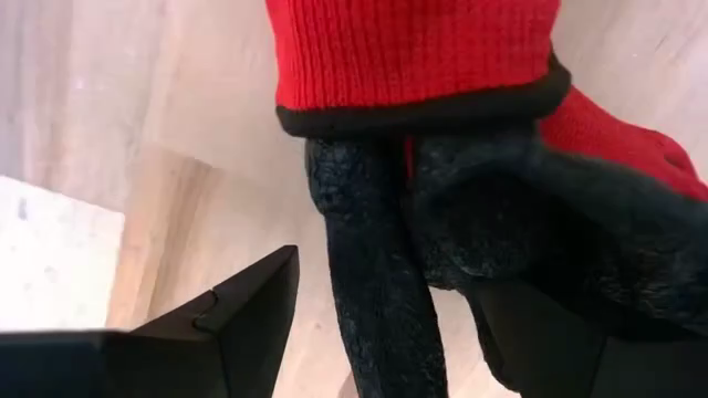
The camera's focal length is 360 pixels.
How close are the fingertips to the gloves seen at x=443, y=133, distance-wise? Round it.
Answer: Distance is 0.06 meters.
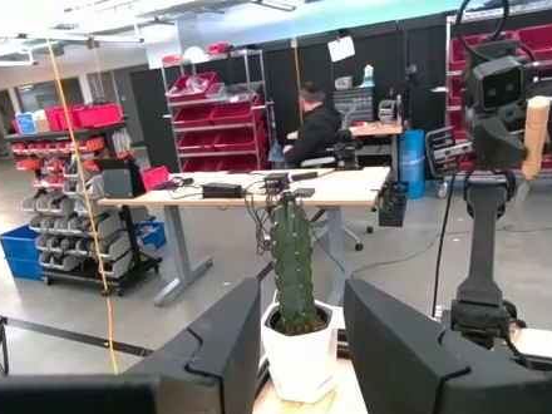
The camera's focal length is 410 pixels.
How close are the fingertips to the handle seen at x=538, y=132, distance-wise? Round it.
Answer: Distance is 0.38 meters.
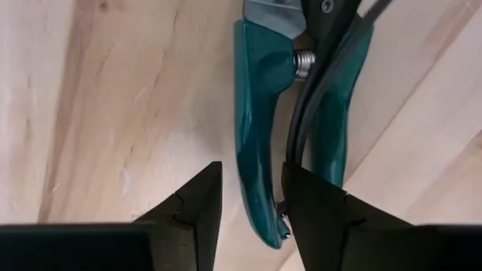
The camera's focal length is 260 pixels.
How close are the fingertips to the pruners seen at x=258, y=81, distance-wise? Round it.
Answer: Distance is 0.04 meters.
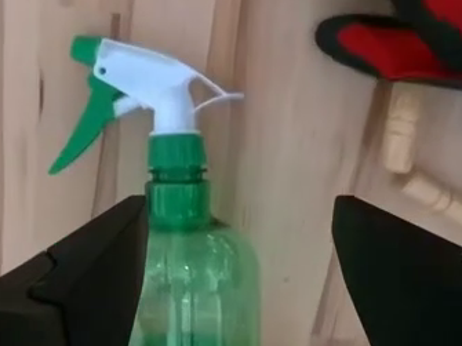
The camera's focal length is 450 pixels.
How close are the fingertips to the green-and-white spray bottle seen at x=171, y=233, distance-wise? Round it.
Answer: Distance is 0.11 meters.
